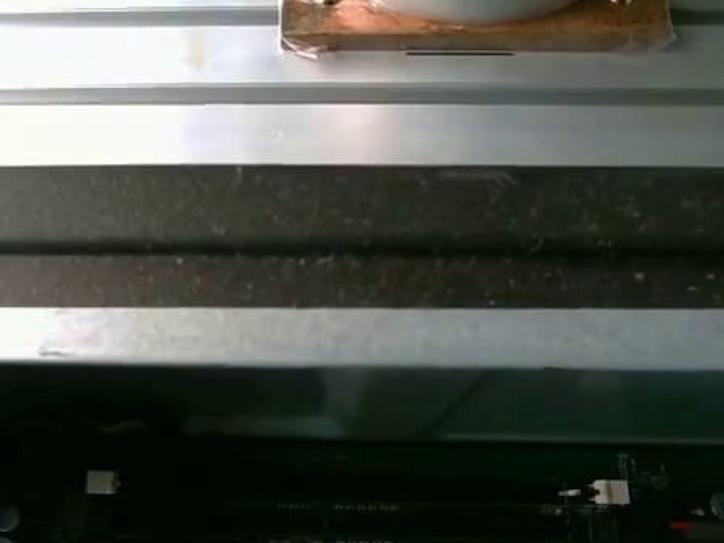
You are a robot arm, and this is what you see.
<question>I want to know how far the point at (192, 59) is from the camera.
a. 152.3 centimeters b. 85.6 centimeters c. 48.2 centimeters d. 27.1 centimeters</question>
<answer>d. 27.1 centimeters</answer>
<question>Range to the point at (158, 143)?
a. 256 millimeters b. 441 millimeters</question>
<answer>a. 256 millimeters</answer>
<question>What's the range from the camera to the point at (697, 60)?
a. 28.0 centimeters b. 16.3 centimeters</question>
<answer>a. 28.0 centimeters</answer>
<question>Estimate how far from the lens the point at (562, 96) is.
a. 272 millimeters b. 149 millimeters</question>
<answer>a. 272 millimeters</answer>
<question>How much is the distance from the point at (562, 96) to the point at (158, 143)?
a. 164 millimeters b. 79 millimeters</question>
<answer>a. 164 millimeters</answer>
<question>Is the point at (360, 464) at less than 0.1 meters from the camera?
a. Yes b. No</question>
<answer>b. No</answer>
